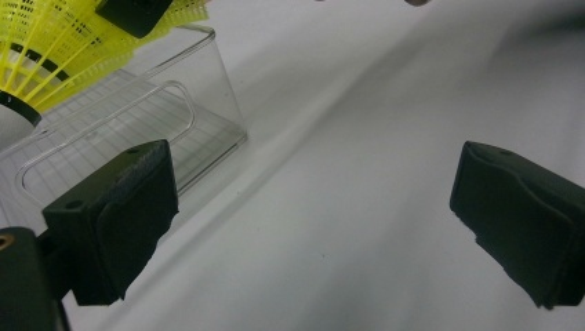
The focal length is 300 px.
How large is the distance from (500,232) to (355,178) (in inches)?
4.28

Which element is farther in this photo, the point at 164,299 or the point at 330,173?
the point at 330,173

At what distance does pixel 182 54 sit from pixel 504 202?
0.492 ft

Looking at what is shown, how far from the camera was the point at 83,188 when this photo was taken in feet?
0.217

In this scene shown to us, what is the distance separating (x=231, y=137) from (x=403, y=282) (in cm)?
15.3

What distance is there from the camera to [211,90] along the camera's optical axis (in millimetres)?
180

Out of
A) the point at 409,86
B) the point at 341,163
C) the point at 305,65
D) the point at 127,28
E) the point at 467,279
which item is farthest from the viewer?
the point at 305,65

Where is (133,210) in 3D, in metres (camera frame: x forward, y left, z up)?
(0.072, 0.039, -0.011)

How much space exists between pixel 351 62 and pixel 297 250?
19.2 centimetres

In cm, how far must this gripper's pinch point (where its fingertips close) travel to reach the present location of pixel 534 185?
6.5

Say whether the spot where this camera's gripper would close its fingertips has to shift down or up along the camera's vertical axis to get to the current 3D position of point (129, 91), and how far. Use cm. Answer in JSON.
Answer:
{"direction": "up", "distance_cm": 3.1}

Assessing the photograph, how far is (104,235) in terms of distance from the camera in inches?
2.45

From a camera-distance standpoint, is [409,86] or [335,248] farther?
[409,86]

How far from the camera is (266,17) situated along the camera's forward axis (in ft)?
1.303

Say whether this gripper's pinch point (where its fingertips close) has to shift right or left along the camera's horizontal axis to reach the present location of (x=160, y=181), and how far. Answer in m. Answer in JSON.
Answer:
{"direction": "left", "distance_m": 0.042}

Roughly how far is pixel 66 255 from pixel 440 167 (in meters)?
0.175

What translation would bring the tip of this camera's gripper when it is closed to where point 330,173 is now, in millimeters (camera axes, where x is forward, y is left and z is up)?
(78, -19, -9)

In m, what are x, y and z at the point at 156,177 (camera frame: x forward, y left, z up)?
(0.082, 0.037, -0.003)

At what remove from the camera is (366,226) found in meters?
0.155

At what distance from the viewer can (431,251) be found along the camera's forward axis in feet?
0.458

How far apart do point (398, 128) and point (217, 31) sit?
29.5cm

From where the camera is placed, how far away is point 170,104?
0.276 m

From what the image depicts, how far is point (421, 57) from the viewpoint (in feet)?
0.857

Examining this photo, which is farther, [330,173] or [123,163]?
[330,173]

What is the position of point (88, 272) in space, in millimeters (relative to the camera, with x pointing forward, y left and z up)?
(62, 42, -22)

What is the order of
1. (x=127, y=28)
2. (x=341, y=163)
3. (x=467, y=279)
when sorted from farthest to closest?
(x=341, y=163)
(x=127, y=28)
(x=467, y=279)

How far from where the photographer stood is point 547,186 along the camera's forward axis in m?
0.061
